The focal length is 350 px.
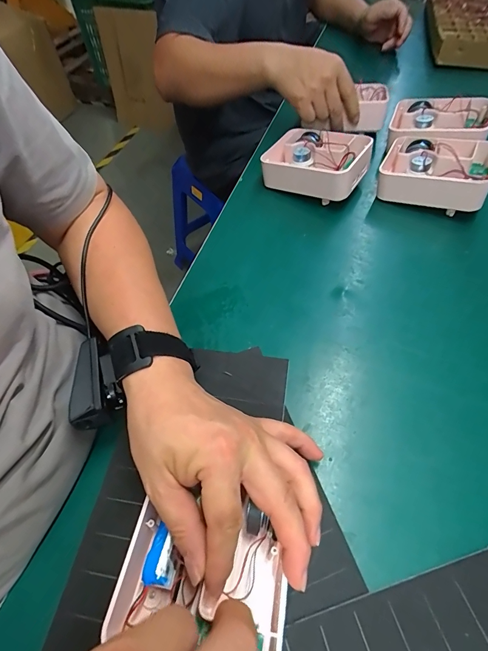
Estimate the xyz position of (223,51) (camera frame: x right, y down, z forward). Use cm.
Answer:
(-3.1, -42.2, 53.8)

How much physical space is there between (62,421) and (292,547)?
0.613 feet

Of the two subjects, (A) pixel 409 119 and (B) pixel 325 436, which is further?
(A) pixel 409 119

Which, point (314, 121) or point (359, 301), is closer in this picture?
point (359, 301)

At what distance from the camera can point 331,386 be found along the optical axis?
325mm

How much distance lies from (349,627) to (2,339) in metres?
0.296

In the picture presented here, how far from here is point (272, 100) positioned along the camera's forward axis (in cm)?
73.4

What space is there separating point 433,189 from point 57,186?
1.340 feet

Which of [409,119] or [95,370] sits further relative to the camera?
[409,119]

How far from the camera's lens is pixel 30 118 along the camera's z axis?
255 mm

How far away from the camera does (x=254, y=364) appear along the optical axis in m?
0.343

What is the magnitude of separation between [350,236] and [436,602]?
1.202 ft

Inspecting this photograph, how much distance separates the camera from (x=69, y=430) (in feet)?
0.887

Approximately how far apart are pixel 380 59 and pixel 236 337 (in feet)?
2.519

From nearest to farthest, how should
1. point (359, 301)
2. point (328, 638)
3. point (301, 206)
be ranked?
1. point (328, 638)
2. point (359, 301)
3. point (301, 206)

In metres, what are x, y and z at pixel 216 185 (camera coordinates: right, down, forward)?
(-0.073, -0.378, 0.942)

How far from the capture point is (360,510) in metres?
0.269

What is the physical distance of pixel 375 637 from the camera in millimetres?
224

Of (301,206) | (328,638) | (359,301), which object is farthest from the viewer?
(301,206)

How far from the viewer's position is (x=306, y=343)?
0.351 metres

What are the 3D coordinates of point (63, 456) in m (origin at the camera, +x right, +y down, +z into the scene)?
(-0.138, 0.101, 0.267)

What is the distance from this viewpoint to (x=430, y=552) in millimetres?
249

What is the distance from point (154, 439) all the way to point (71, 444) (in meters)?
0.104
